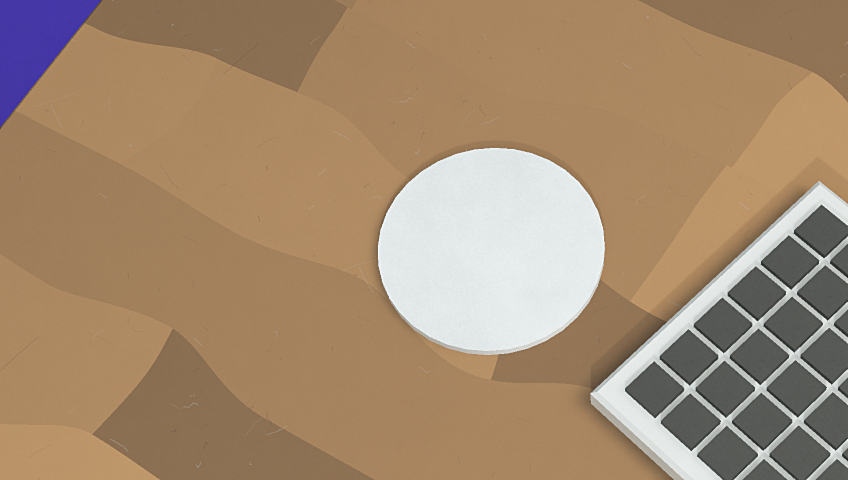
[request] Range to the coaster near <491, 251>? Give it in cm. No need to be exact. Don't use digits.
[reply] eighty-three centimetres
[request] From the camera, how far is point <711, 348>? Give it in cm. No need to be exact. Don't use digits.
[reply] seventy-nine centimetres
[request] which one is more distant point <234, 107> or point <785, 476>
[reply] point <234, 107>
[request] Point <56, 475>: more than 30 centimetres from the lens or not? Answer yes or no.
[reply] yes
